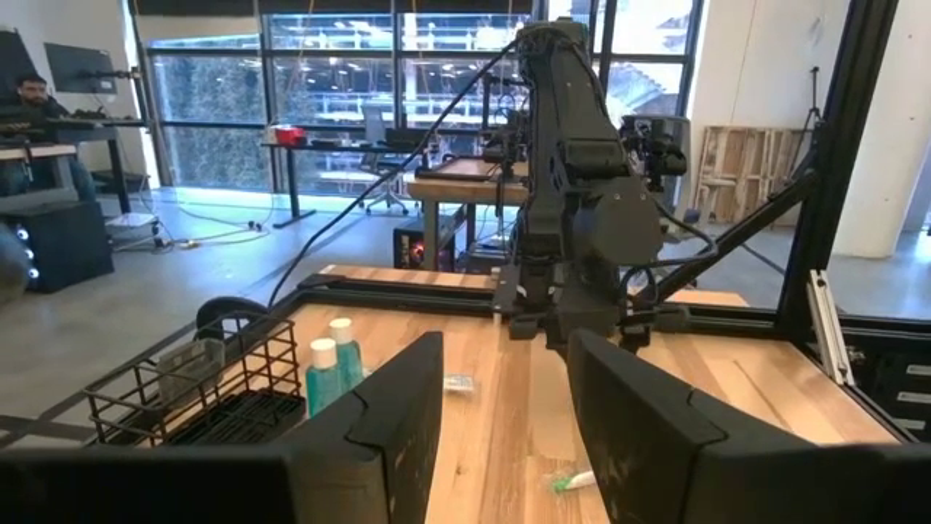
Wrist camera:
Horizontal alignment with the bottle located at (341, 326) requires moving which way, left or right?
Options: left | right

left

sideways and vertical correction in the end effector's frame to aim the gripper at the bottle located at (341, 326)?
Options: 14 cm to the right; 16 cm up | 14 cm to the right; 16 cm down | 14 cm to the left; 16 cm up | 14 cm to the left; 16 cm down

14 cm to the left; 16 cm down

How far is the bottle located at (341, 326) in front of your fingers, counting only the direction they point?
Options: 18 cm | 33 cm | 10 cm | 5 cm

33 cm

